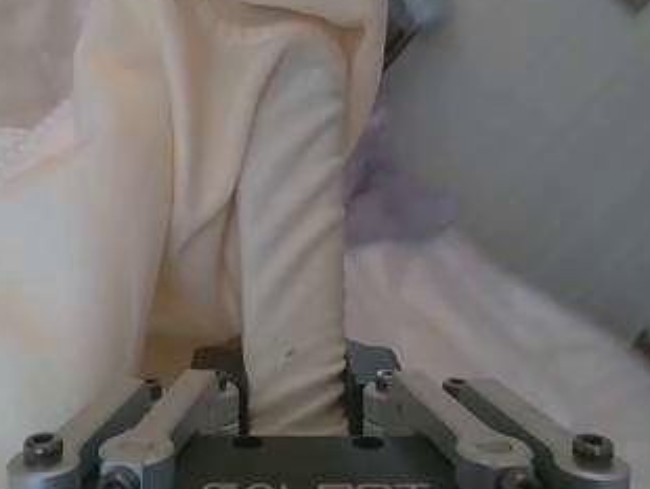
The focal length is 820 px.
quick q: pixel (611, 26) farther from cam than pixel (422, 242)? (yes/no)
yes
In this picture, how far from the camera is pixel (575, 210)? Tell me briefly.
It's 3.4 metres away.
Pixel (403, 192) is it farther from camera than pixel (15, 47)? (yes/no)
yes
